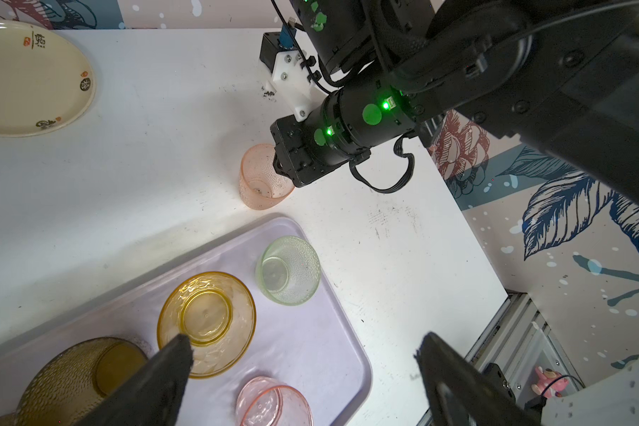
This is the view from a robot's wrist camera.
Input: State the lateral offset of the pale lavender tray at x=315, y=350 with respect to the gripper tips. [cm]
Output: 1.6 cm right or so.
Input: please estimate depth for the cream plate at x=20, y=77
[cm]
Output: It's 29.2 cm away.
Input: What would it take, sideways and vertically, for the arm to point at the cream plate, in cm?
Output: Move the gripper 34.7 cm left and 8.9 cm up.
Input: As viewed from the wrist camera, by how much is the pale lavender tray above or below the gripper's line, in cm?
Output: 22.9 cm down in the wrist view.
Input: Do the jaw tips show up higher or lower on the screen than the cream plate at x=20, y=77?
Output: In the picture, the jaw tips appear lower than the cream plate at x=20, y=77.
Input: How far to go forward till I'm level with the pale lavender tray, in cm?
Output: Still 15.2 cm.
